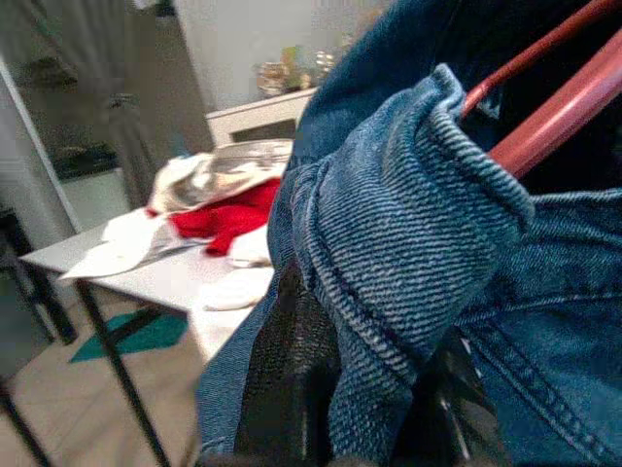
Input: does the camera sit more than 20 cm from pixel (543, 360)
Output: no
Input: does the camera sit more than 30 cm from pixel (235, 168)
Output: yes
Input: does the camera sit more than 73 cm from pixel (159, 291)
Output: no
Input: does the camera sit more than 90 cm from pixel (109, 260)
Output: no
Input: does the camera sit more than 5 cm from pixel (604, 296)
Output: yes
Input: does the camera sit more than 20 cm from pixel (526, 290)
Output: no
